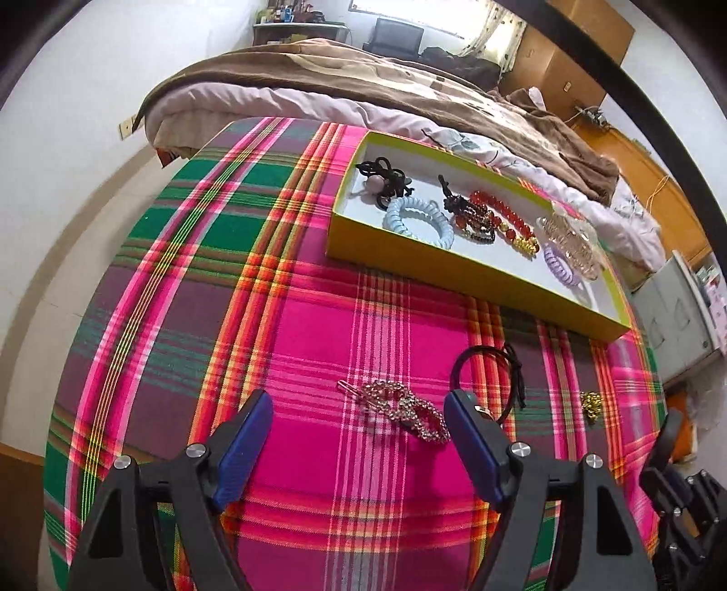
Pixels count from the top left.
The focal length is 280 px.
- Does the charm @ x=487, y=364 appear deeper in the image than the rhinestone hair clip @ x=399, y=410? (yes/no)
- yes
- What is the depth value of the point at x=347, y=361 in mm? Reply in plain English.
- 140 mm from the camera.
- What is the true 3D distance from the point at x=240, y=208 to the yellow tray @ x=455, y=273 in mm? Reply in plain English.
- approx 156 mm
- Estimate the camera's range to the yellow tray @ x=455, y=273. [mm] Reply in plain English.
- I'd estimate 162 mm.
- The point at x=379, y=517 closer than 50 mm to the lens? (yes/no)
- no
- What's the distance between the charm @ x=487, y=364 and the rhinestone hair clip @ x=399, y=410 in mm? Reply in plain English.
- About 66 mm, straight-line.
- Can you see whether the point at x=240, y=208 or the point at x=448, y=377 is farther from the camera? Reply in plain English.
- The more distant is the point at x=240, y=208.
- How far is the point at x=352, y=329 from where the picture was taken in mm? Reply in plain English.
- Roughly 150 mm.
